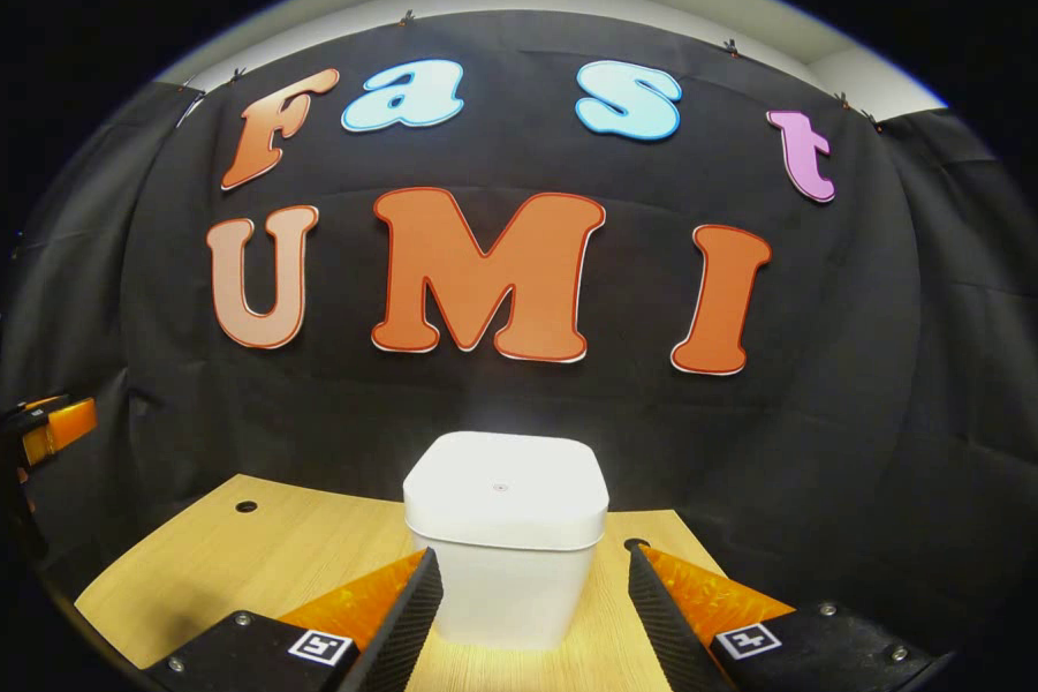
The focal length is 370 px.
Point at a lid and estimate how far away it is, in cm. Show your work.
Pixel: (501, 491)
Opposite edges: (403, 483), (608, 498)
Size in the image = √((608 - 403)² + (498 - 483)²) = 206 px
True size ≈ 18.0 cm
Depth = focal length × true size / size in the image = 370 × 18.0 / 206 = 32.3 cm
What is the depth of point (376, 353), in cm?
55.5
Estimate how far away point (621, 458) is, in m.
0.655
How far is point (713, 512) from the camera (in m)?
0.729
